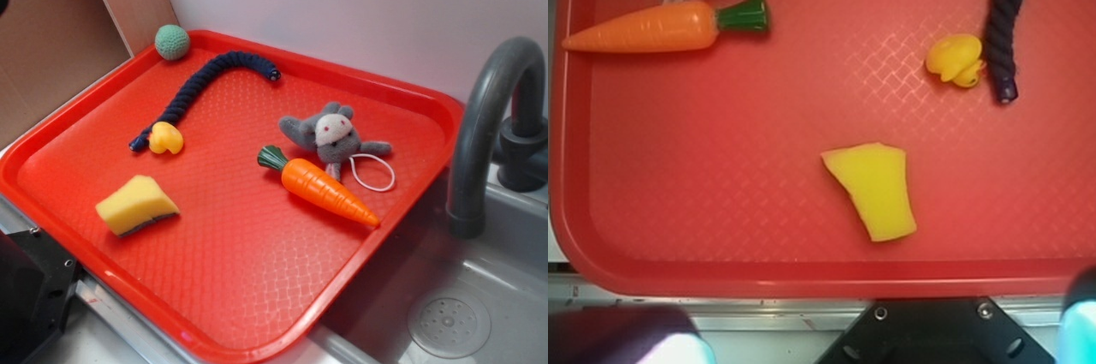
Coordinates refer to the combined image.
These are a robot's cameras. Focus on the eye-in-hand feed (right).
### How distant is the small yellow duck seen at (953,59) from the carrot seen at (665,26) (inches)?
They're about 6.8 inches apart.

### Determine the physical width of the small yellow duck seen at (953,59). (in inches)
Approximately 1.3 inches.

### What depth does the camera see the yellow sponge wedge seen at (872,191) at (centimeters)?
It's roughly 27.2 centimeters from the lens.

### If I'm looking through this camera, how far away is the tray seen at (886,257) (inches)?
Maybe 11.1 inches.

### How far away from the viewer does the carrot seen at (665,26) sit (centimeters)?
27.2 centimeters.

